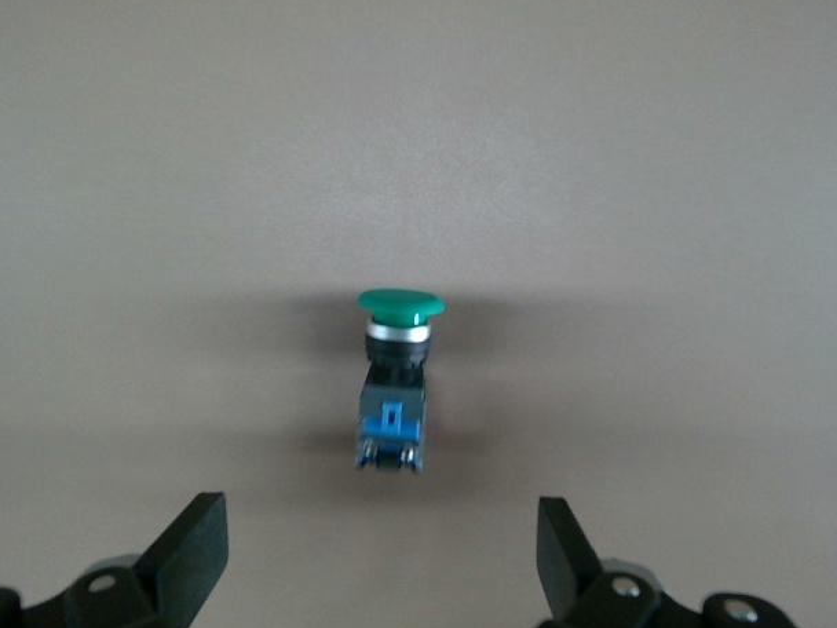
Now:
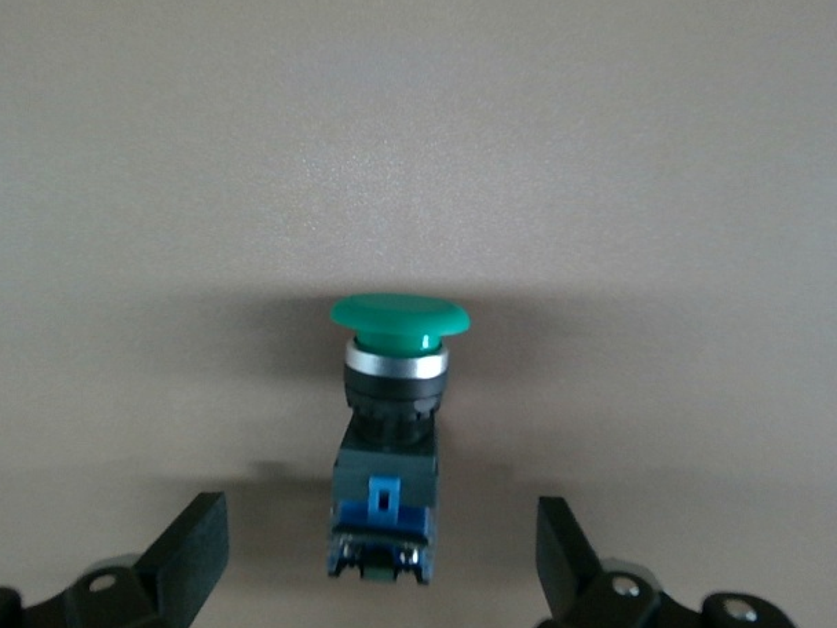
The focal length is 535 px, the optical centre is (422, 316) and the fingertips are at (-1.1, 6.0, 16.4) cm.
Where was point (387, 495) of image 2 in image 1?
[394, 413]
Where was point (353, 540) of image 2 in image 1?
[372, 443]
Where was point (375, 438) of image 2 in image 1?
[385, 380]
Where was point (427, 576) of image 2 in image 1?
[418, 468]
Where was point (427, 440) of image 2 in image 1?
[418, 380]
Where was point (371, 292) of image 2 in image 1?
[380, 289]
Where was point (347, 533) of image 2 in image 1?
[369, 438]
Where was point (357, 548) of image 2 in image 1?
[375, 449]
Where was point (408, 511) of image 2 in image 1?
[406, 424]
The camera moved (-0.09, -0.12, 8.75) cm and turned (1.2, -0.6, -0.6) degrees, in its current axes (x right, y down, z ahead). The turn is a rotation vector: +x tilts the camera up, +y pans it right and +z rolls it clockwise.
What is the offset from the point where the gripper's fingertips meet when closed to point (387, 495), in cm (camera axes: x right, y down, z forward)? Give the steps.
Match in image 1: (394, 413)
Lens distortion: small
Without the rotation = (394, 413) rotated by (-1.2, 0.6, 0.6) degrees = (398, 424)
Shift in y = 424 - 495 = -71 px
Pixels from centre = 424 - 316 = 108 px
Depth = (focal length * move down - pixels from centre * move ahead) / shift = (535 * (-0.12) - 108 * 8.75) / (-71) = (-64.2 - 945) / (-71) = -1009.2 / (-71) = 14.2 cm
Right of the camera = (x - centre x) * depth / focal length = (387 - 422) * 14.2 / 535 = -0.9 cm
Down from the camera = (y - centre y) * depth / focal length = (495 - 316) * 14.2 / 535 = 4.8 cm
Offset = (right, down, depth) - fingertips = (-0.9, 4.8, 14.2) - (-1.1, 6.0, 16.4) = (0.2, -1.2, -2.2) cm
Between the fingers? maybe
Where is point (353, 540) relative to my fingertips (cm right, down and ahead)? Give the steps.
Match in image 1: (372, 443)
Lens distortion: small
Without the rotation = (372, 443) rotated by (-1.2, 0.6, 0.6) degrees = (376, 454)
Shift in y = 454 - 540 = -86 px
Pixels from centre = 454 - 316 = 138 px
Depth = (focal length * move down - pixels from centre * move ahead) / shift = (535 * (-0.12) - 138 * 8.75) / (-86) = (-64.2 - 1207.5) / (-86) = -1271.7 / (-86) = 14.8 cm
Right of the camera = (x - centre x) * depth / focal length = (353 - 422) * 14.8 / 535 = -1.9 cm
Down from the camera = (y - centre y) * depth / focal length = (540 - 316) * 14.8 / 535 = 6.2 cm
Offset = (right, down, depth) - fingertips = (-1.9, 6.2, 14.8) - (-1.1, 6.0, 16.4) = (-0.8, 0.2, -1.6) cm
Between the fingers? yes
